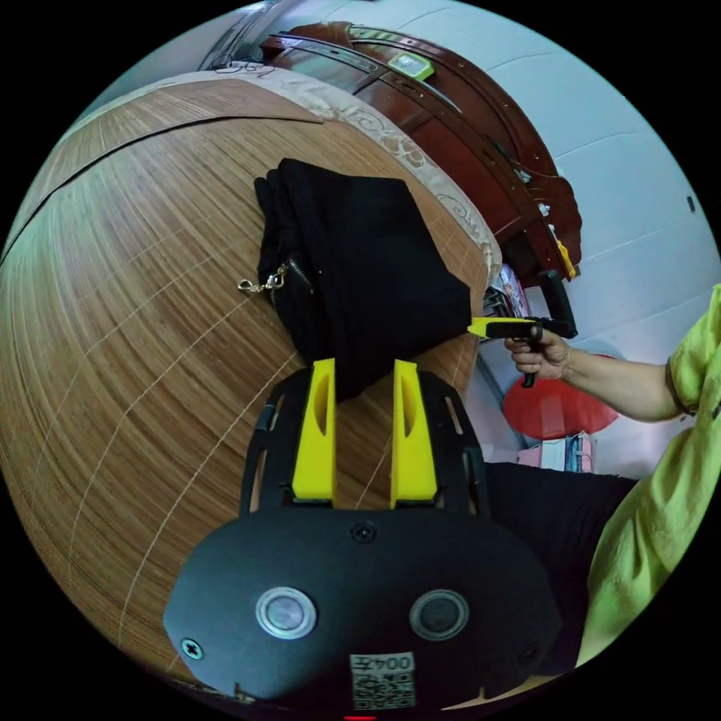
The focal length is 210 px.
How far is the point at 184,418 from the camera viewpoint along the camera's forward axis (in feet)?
0.42

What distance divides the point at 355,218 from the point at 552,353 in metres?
0.39

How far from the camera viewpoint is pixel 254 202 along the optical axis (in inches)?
8.14

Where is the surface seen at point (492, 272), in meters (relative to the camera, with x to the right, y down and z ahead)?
(0.574, -0.423, 0.782)

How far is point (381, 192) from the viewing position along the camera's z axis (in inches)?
10.98

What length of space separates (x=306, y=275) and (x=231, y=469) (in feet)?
0.59

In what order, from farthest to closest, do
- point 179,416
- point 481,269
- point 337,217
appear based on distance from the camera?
point 481,269
point 337,217
point 179,416

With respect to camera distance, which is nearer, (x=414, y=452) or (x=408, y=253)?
(x=414, y=452)

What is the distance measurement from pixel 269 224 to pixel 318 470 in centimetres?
25.0

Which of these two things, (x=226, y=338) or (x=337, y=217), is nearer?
(x=226, y=338)

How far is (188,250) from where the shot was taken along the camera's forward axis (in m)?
0.15

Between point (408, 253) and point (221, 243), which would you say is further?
point (408, 253)

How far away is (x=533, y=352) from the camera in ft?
1.00

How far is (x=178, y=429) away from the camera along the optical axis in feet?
0.40

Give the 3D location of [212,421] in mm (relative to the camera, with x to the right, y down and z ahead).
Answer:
(-120, 43, 141)

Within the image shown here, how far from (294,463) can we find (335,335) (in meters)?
0.14

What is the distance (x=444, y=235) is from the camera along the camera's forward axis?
0.52 meters

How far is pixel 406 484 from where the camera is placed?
0.211ft

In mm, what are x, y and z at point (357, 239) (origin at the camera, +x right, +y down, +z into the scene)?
(-8, -173, 256)

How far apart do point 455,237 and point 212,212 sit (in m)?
0.67

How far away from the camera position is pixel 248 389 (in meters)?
0.17

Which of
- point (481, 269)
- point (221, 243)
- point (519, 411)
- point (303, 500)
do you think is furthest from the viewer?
point (519, 411)

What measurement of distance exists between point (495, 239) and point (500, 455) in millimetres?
2088
